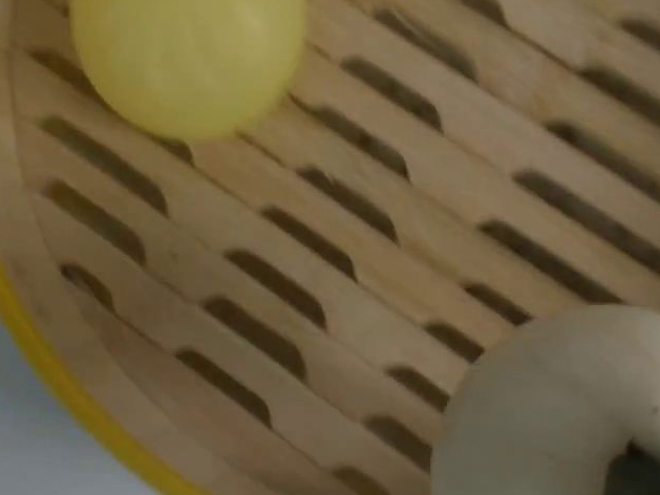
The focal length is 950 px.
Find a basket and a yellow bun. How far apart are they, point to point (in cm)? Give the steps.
Basket: at (612, 113), depth ≈ 23.4 cm
Yellow bun: at (188, 5), depth ≈ 23.0 cm
Difference in the image plane ≈ 10.6 cm
Depth difference = 23.4 − 23.0 = 0.4 cm
Straight-line distance = √(difference in the image plane² + depth difference²) = √(10.6² + 0.4²) = 10.6 cm
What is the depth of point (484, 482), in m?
0.121
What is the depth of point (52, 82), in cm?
25.4
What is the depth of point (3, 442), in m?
0.308
